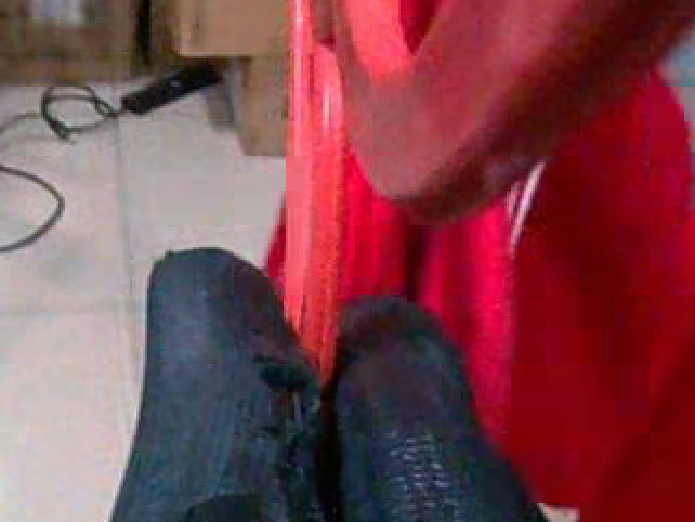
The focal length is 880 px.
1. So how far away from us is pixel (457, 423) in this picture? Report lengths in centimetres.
Around 7.0 cm
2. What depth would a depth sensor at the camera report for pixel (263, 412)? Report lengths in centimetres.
Around 6.7 cm
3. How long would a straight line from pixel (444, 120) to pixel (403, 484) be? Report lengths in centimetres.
Around 2.6 cm
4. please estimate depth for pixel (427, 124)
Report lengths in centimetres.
Around 6.7 cm
